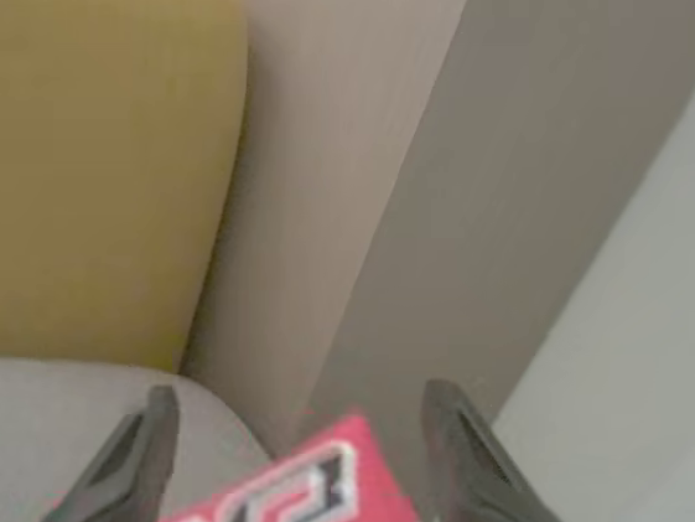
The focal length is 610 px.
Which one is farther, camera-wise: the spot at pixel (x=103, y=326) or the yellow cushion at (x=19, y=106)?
the spot at pixel (x=103, y=326)
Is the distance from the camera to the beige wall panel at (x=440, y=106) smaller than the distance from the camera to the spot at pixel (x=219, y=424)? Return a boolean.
true
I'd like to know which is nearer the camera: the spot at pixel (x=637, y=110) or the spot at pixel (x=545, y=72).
the spot at pixel (x=545, y=72)
